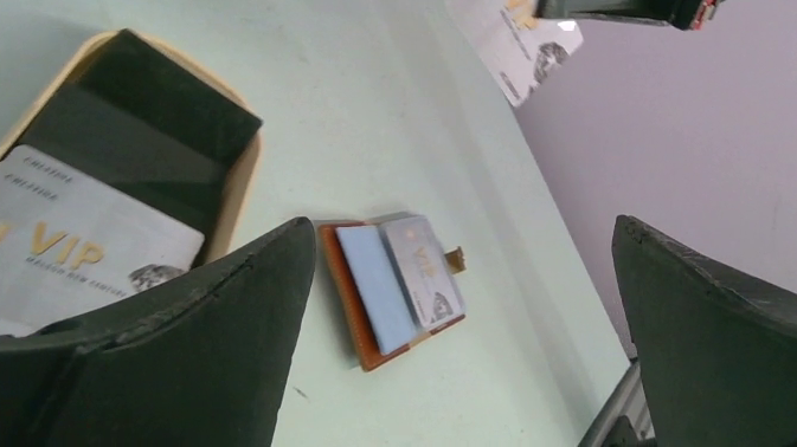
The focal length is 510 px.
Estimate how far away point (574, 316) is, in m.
0.699
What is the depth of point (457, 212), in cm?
56.5
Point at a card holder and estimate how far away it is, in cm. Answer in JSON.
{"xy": [372, 358], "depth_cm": 34.0}
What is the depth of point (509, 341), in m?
0.525
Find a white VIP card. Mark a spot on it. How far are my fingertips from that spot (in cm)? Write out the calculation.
Where the fingertips would meet: at (462, 225), depth ≈ 14.9 cm
White VIP card: at (72, 246), depth ≈ 21.2 cm
Forward = object depth − fingertip depth = 21.2 − 14.9 = 6.3 cm
Right of the fingertips ≈ -16.5 cm
Down from the fingertips ≈ 1.7 cm
Total distance = √(forward² + right² + down²) = √(6.3² + (-16.5)² + 1.7²) = 17.7 cm
